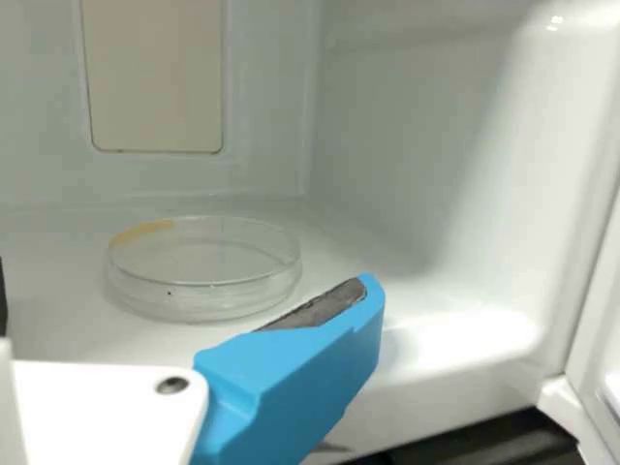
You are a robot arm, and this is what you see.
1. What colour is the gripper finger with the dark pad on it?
The gripper finger is bright blue.
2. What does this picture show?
A blue gripper finger reaches into a white compartment where a round, clear, shallow dish sits on the floor.
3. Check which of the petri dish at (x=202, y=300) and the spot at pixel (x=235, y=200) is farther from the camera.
the spot at pixel (x=235, y=200)
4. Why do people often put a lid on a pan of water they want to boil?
The lid traps heat, so the water boils sooner.
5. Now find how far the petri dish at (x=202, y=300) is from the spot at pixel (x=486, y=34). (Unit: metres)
~0.182m
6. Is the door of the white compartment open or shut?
It is open.
